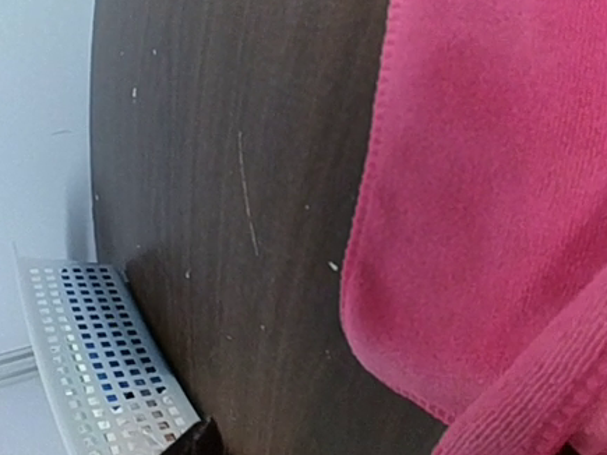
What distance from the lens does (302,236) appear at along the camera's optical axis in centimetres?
18.1

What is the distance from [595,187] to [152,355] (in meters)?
0.36

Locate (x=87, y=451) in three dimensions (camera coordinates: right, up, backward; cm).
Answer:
(-14.1, -14.2, -25.8)

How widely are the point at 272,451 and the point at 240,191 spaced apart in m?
0.15

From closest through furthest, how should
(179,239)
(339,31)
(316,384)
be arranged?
(339,31), (316,384), (179,239)

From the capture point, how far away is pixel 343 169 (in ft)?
0.51

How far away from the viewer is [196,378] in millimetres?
330

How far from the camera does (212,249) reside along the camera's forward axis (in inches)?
9.91

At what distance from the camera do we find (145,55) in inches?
11.62

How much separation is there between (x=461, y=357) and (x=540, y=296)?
0.03m

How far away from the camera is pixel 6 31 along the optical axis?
15.00 inches

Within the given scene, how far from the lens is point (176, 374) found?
37.2 centimetres

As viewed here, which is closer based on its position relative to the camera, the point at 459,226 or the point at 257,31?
the point at 459,226

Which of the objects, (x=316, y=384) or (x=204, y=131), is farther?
(x=204, y=131)

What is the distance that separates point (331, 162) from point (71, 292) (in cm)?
31.9

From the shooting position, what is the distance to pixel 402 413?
15.4 centimetres

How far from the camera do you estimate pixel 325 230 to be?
0.17 meters

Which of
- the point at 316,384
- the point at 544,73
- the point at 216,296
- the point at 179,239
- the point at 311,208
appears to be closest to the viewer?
the point at 544,73

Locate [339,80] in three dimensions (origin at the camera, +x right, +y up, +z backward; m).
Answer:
(0.011, 0.048, -0.147)

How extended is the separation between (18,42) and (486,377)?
494 millimetres

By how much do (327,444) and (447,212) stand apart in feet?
0.43

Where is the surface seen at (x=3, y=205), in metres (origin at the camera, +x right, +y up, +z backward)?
(-0.348, 0.021, -0.470)
